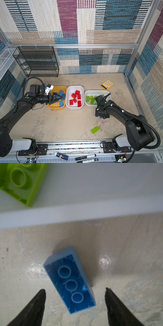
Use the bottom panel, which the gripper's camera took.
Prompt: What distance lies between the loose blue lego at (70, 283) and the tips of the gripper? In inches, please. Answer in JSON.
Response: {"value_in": 0.5}

